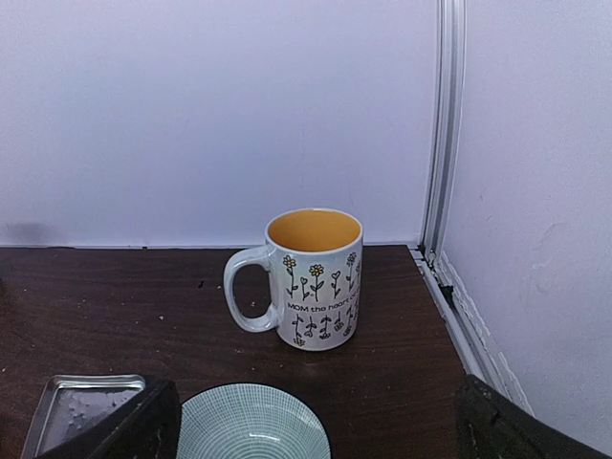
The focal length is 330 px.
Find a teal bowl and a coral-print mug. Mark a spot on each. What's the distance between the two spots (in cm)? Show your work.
Teal bowl: pixel (251, 421), depth ~ 20.2 cm
Coral-print mug: pixel (317, 287), depth ~ 26.3 cm
Offset across the image ~ 10.2 cm
Depth offset = 26.3 - 20.2 = 6.1 cm
Total distance = sqrt(offset across the image**2 + depth offset**2) = sqrt(10.2**2 + 6.1**2) = 11.9 cm
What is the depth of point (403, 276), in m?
0.419
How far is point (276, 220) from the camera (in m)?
0.299
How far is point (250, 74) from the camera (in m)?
0.410
